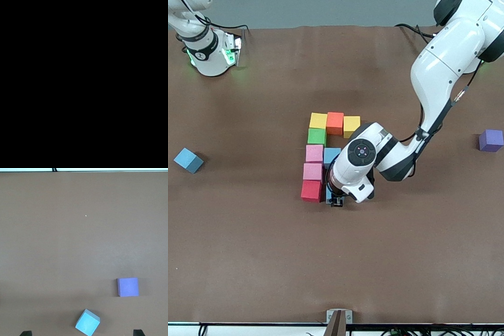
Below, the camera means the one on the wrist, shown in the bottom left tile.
| grip width for the purple cube at (128,287) | 2.6 in |
| the loose blue block at (88,322) width, estimated | 2.5 in |
